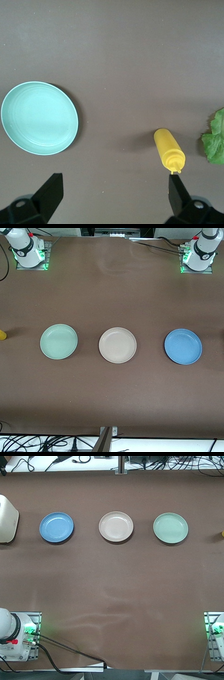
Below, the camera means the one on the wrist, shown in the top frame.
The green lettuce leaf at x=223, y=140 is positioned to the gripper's right.
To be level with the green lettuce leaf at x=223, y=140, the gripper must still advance 12.5 inches.
